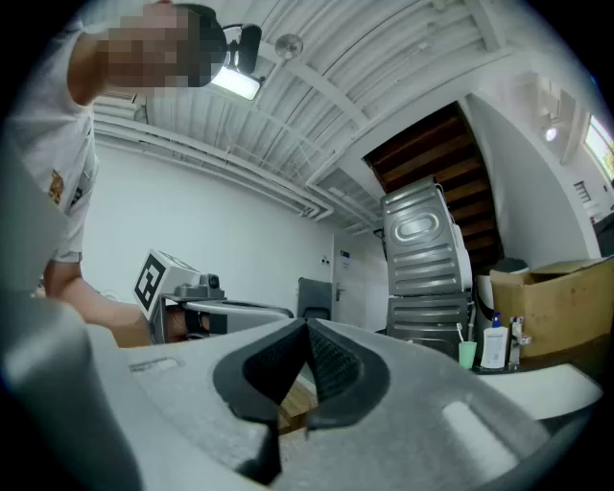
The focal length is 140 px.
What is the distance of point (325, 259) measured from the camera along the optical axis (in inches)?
105.00

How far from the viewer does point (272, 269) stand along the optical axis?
1984mm

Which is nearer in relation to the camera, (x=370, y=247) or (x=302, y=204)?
(x=302, y=204)

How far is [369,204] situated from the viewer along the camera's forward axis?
268.9 centimetres

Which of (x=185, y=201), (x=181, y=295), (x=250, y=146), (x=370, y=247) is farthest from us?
(x=370, y=247)

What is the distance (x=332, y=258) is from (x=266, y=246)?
4.358 feet

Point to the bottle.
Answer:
(495, 348)

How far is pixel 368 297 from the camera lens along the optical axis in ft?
10.466

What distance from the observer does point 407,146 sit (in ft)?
4.178

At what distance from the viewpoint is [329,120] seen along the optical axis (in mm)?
1347

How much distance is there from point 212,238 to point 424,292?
7.029 ft

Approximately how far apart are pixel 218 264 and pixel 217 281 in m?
1.707

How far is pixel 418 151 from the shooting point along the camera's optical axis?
1292mm

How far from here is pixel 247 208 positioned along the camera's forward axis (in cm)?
200.7

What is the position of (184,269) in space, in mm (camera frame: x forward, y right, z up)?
(141, -148, -31)

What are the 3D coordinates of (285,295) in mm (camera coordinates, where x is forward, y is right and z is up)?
(1984, -329, -738)

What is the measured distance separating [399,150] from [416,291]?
5.100 feet

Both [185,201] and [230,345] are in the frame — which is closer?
[230,345]
